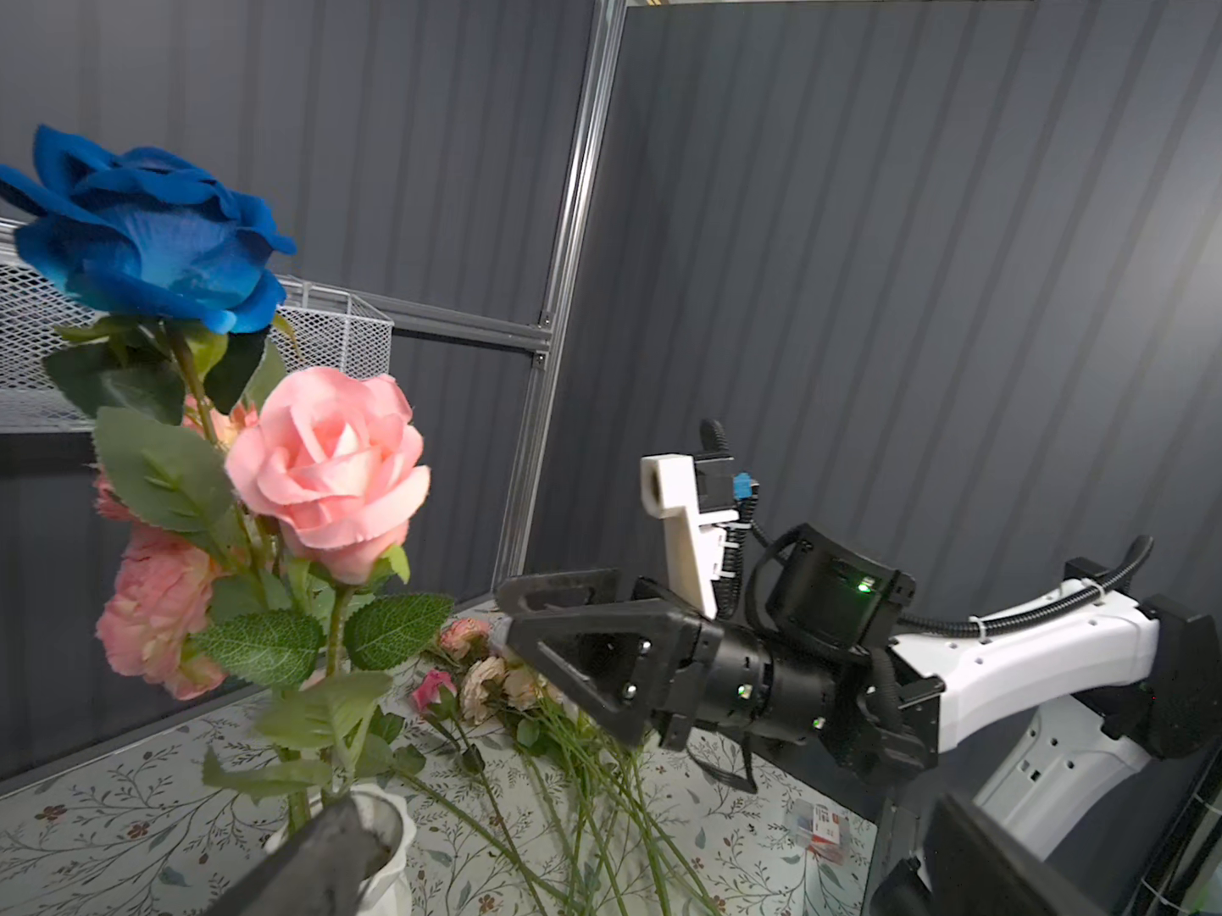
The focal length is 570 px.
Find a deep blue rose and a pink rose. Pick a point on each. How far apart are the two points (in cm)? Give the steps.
Deep blue rose: pixel (144, 237), depth ≈ 18.2 cm
Pink rose: pixel (324, 467), depth ≈ 16.7 cm
Difference in the image plane ≈ 9.7 cm
Depth difference = 18.2 - 16.7 = 1.5 cm
Distance = √(difference in the image plane² + depth difference²) = √(9.7² + 1.5²) = 9.8 cm
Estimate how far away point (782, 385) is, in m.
0.813
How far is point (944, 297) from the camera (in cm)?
69.9
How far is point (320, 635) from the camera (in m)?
0.219
